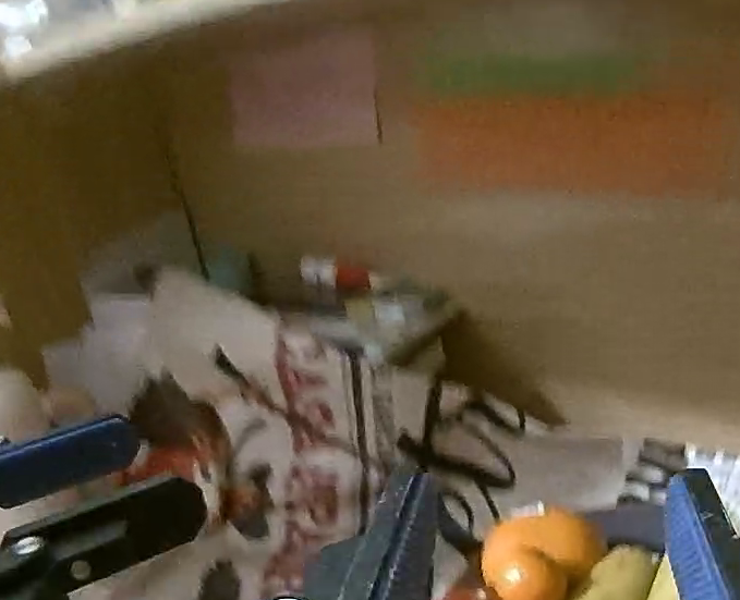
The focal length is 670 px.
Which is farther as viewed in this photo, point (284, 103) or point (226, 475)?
point (284, 103)

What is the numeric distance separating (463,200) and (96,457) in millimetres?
319

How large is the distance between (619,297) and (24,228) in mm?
443

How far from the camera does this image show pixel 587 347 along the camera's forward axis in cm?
43.8

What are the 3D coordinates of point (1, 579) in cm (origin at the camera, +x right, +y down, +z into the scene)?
(-8.2, 5.5, 11.8)

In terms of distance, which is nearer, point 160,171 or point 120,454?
point 120,454

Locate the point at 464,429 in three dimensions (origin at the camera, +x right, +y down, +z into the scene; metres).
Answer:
(0.058, 0.081, 0.415)

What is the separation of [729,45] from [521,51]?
0.421 feet

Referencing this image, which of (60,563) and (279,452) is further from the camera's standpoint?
(279,452)

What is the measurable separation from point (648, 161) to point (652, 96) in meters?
0.040

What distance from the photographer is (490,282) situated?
464 millimetres

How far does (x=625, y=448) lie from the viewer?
407 millimetres

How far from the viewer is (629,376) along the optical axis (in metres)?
0.427

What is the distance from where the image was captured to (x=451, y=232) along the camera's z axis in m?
0.468

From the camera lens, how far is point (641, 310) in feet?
1.335

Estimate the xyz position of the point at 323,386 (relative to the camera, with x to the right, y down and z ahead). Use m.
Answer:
(-0.030, 0.052, 0.415)

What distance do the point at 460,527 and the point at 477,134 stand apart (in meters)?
0.259

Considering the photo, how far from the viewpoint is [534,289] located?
0.447 m

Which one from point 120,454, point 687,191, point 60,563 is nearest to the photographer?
point 60,563

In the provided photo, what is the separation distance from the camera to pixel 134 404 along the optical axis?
484mm

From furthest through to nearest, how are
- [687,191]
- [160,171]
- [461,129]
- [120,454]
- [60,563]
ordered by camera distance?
[160,171] → [461,129] → [687,191] → [120,454] → [60,563]

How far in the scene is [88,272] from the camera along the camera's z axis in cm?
53.3

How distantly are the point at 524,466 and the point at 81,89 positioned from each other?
1.481 feet
